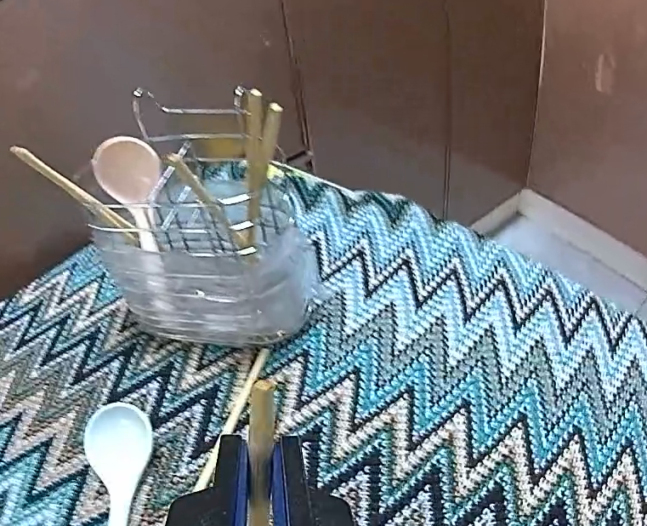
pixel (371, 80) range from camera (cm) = 68
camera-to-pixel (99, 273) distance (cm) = 45
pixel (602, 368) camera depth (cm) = 33
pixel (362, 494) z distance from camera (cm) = 28
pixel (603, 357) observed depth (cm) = 34
